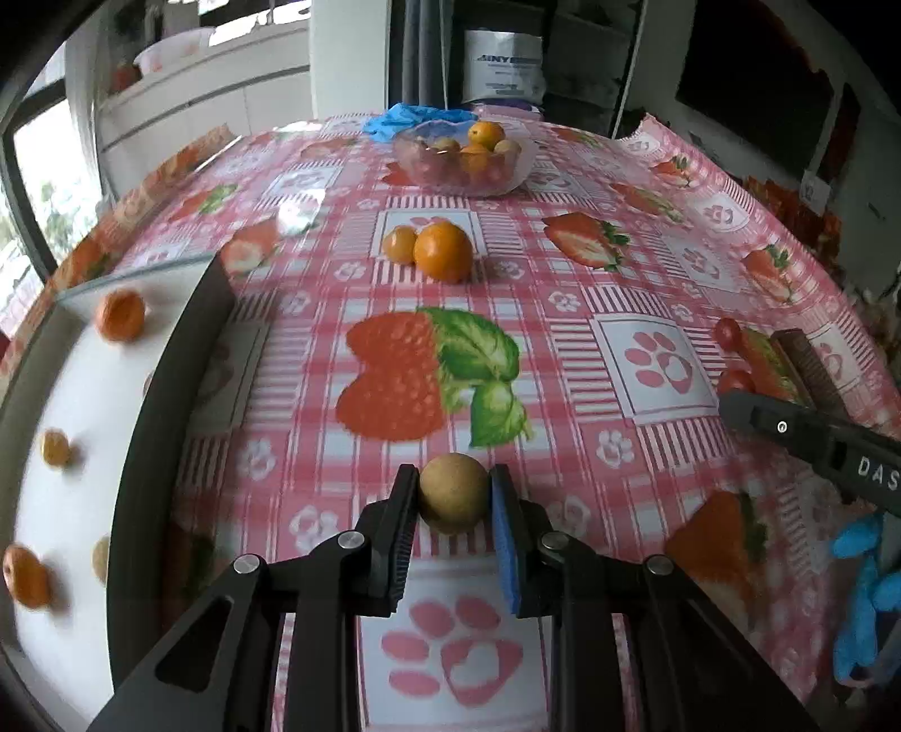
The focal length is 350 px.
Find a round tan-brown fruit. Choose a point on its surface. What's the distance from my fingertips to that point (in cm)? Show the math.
Where the fingertips would meet: pixel (453, 475), depth ≈ 13.1 cm
Round tan-brown fruit: pixel (453, 493), depth ≈ 10.2 cm
Forward = object depth − fingertip depth = 10.2 − 13.1 = -2.9 cm
Right of the fingertips ≈ 0.0 cm
Down from the fingertips ≈ -0.2 cm
Distance = √(forward² + right² + down²) = √((-2.9)² + 0.0² + (-0.2)²) = 2.9 cm
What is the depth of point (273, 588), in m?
0.062
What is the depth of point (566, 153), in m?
0.382
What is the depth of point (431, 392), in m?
0.152
